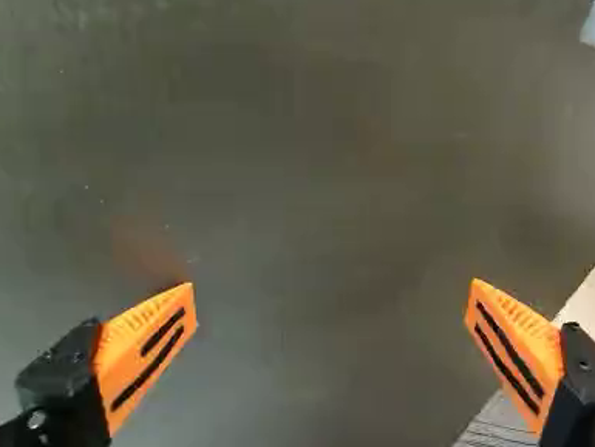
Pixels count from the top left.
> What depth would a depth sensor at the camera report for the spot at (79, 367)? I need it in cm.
12.4
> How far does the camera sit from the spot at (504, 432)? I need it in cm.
96.2
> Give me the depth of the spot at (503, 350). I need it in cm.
14.5
